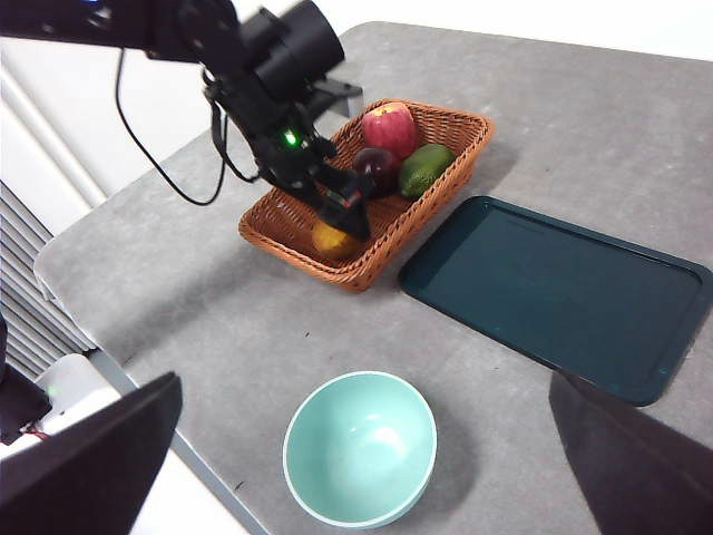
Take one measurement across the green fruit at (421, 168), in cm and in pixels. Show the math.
Real span ~ 7.3 cm
Edges: (400, 190), (444, 146)
Span in the image = sqrt((444 - 400)**2 + (190 - 146)**2) = 62 px
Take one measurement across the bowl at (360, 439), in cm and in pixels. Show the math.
Real span ~ 11.5 cm
Edges: (283, 450), (435, 450)
Span in the image = 435 - 283 = 152 px
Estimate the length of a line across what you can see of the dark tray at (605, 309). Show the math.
Real span ~ 26.7 cm
Edges: (436, 232), (689, 344)
Span in the image = sqrt((689 - 436)**2 + (344 - 232)**2) = 277 px
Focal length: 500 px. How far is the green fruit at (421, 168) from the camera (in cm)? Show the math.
Distance from the camera = focal length * real span / span in the image = 500 * 7.3 / 62 = 58.9 cm
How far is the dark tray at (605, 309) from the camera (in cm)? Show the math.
Distance from the camera = focal length * real span / span in the image = 500 * 26.7 / 277 = 48.2 cm
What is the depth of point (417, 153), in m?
0.59
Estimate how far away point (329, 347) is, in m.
0.52
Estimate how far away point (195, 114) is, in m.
1.54
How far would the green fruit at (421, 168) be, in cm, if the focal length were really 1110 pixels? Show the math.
Distance from the camera = focal length * real span / span in the image = 1110 * 7.3 / 62 = 130.7 cm
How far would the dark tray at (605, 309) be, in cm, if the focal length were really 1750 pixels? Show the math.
Distance from the camera = focal length * real span / span in the image = 1750 * 26.7 / 277 = 168.7 cm
